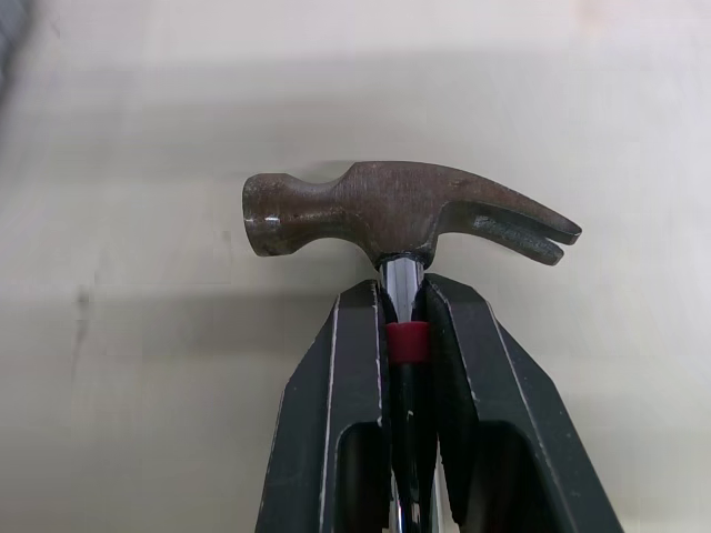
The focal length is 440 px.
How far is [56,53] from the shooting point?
0.132 metres

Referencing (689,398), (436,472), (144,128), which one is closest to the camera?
(436,472)

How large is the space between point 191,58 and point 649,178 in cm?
13.6

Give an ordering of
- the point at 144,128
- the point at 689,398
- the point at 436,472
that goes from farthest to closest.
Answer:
1. the point at 144,128
2. the point at 689,398
3. the point at 436,472

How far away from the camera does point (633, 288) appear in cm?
10.5

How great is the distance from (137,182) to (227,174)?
25mm

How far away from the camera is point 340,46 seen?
0.436ft

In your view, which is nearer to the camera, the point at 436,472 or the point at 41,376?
the point at 436,472

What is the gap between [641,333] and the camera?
10.1 cm

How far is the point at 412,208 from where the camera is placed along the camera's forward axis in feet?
0.315

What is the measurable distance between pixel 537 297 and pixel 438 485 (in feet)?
0.164

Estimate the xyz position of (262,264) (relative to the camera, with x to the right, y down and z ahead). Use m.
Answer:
(-0.023, -0.001, 0.107)

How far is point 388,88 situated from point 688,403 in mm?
110

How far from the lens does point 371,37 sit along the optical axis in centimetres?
13.4

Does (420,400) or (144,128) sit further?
(144,128)

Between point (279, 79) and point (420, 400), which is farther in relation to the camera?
point (279, 79)

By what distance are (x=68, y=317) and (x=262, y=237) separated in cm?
5.3

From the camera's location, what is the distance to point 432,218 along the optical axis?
0.095 meters

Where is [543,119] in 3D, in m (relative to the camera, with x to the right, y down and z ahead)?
(0.054, -0.042, 0.122)

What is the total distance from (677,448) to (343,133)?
0.358 feet

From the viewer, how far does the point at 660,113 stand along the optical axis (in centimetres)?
12.4

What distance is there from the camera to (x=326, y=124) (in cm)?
12.2

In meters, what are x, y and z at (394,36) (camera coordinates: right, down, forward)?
(0.012, -0.072, 0.134)
